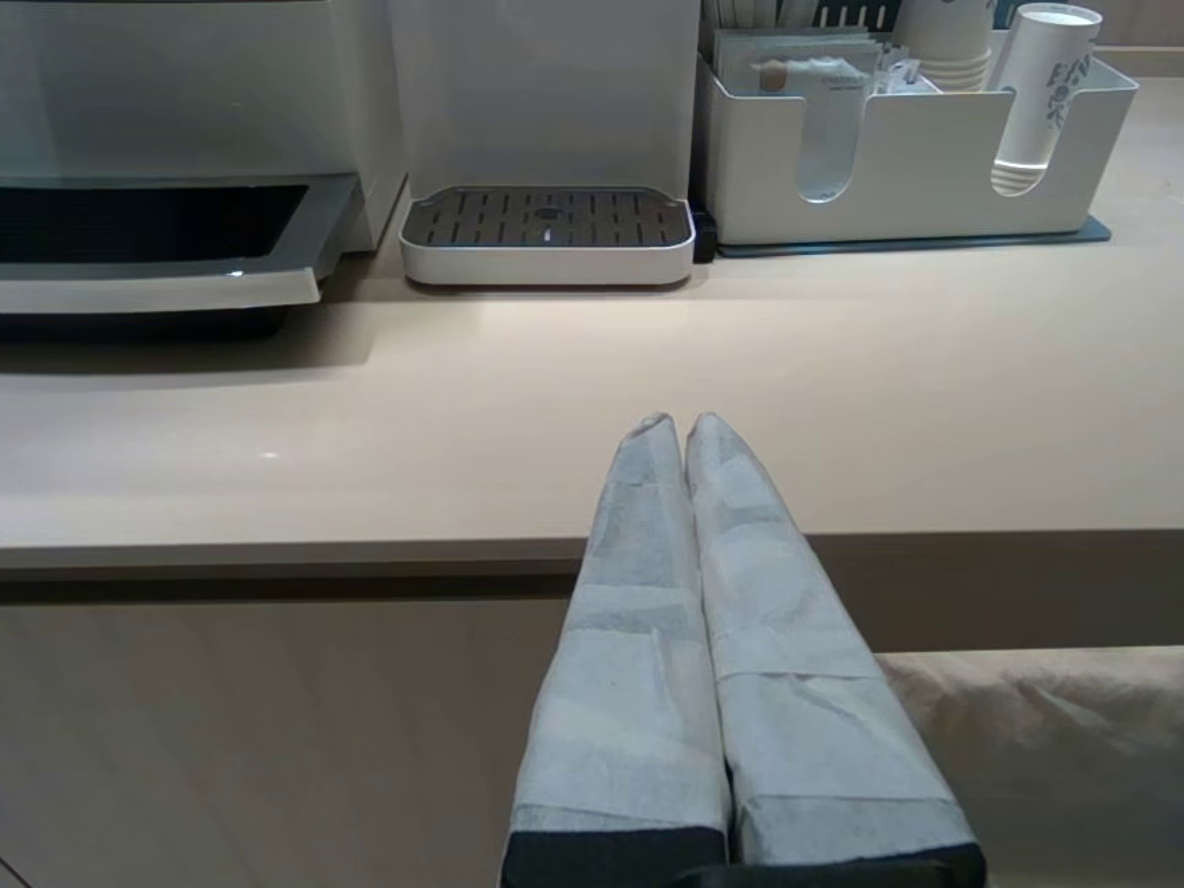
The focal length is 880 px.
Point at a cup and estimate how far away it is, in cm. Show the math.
Position in the image: (1043, 65)
Endpoints: (997, 65), (1074, 96)
Size in the image = √((1074 − 997)² + (96 − 65)²) = 83 px
Real size ≈ 5.3 cm
Depth = focal length × real size ÷ size in the image = 880 × 5.3 ÷ 83 = 56.2 cm
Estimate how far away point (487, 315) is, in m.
0.54
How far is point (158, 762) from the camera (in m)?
0.50
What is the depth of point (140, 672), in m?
0.45
